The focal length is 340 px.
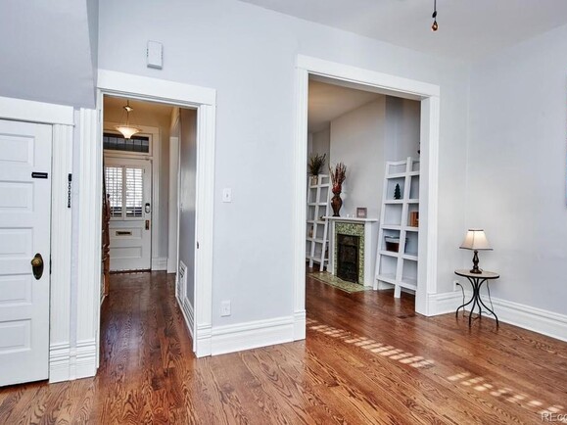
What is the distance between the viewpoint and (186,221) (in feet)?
13.1

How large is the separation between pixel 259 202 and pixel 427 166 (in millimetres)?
2085

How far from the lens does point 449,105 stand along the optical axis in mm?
3861

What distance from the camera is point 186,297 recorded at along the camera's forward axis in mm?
3632

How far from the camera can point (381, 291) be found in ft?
16.0

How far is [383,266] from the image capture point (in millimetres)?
5031

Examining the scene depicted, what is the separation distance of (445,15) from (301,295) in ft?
9.21

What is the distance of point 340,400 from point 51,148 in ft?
8.20

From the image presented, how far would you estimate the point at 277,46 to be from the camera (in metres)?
2.95

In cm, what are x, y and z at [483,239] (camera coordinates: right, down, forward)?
(209, 28, 348)

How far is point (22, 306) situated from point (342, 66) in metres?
3.20

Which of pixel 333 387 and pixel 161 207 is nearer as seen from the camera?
pixel 333 387

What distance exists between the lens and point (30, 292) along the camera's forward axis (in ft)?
7.39

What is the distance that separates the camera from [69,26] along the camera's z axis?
1978mm

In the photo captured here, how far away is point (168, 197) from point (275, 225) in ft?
13.0

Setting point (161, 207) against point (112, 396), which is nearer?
point (112, 396)

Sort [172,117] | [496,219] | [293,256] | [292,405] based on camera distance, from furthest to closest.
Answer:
1. [172,117]
2. [496,219]
3. [293,256]
4. [292,405]

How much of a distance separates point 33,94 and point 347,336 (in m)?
3.09

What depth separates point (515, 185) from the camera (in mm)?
3494

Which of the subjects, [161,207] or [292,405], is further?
[161,207]

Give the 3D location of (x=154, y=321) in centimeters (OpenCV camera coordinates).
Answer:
(-135, 114, 352)

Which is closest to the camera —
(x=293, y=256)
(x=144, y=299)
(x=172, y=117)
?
(x=293, y=256)

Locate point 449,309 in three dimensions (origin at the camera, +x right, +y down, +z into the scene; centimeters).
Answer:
(194, 114, 388)
